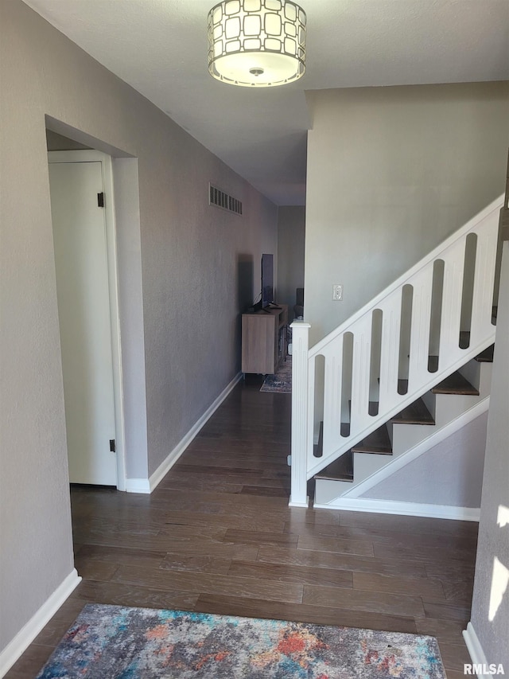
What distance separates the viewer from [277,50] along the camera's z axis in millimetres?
1495

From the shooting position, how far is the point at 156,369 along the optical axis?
313 cm

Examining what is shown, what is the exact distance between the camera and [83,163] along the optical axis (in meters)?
2.71

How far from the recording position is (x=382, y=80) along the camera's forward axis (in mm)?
2479

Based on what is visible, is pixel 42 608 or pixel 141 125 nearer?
pixel 42 608

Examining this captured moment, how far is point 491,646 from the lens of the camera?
5.39 feet

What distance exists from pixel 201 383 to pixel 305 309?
1338 mm

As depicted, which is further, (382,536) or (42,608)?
(382,536)

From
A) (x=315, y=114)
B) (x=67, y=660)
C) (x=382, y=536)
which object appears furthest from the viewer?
(x=315, y=114)

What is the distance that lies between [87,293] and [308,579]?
1.97 metres

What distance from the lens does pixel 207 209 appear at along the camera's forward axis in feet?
13.8

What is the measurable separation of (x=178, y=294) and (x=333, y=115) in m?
1.61

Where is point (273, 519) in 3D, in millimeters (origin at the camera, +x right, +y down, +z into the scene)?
(107, 1025, 2750)

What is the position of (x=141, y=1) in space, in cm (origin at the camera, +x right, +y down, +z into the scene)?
(-40, -119, 169)

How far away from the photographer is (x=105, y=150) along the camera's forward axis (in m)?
2.55

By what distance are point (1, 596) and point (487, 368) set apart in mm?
2440

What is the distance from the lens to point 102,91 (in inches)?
91.4

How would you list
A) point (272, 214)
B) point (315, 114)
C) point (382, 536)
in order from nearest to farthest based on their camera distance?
point (382, 536)
point (315, 114)
point (272, 214)

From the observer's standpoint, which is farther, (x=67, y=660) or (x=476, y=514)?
(x=476, y=514)

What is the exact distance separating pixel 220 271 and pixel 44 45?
2.96 metres

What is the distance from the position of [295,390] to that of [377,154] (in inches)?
64.3

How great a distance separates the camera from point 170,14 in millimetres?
1777

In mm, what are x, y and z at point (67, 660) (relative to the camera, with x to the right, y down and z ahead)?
(-689, 1180, 1774)
